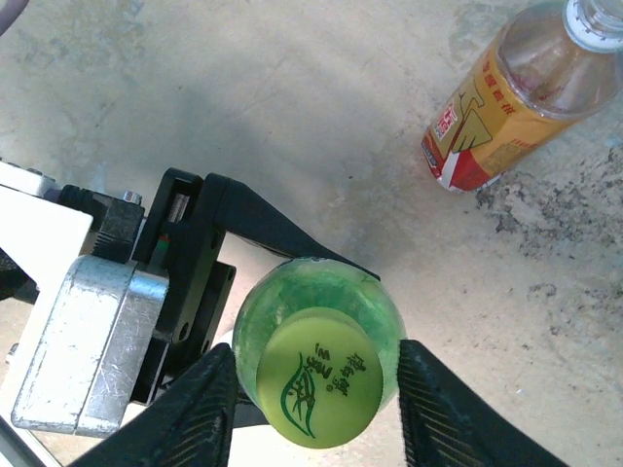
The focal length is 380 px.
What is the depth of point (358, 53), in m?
0.34
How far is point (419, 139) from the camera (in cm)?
32.7
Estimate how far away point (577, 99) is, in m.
0.18
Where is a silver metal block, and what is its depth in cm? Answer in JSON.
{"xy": [90, 354], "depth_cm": 8.9}
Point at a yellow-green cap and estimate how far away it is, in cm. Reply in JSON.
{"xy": [318, 370], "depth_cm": 8.9}
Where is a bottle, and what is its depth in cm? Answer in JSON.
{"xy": [550, 70], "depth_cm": 17.6}
